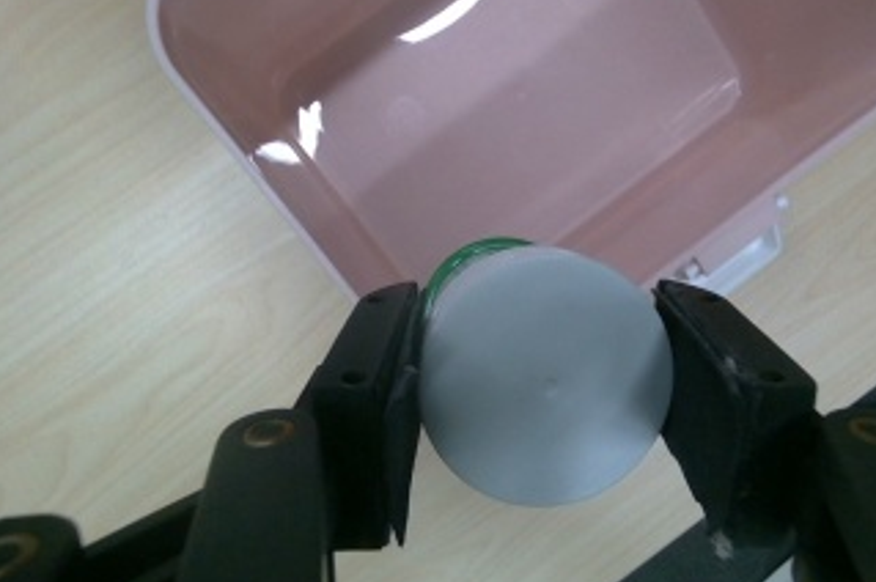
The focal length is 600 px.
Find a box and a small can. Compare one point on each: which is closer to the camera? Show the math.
Box: at (558, 97), depth ≈ 29.9 cm
Small can: at (545, 374), depth ≈ 9.1 cm
Compare the depths: 9.1 < 29.9
Closer to the camera: small can
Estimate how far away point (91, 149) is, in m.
0.274
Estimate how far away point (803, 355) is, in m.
0.334
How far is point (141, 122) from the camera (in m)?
0.275
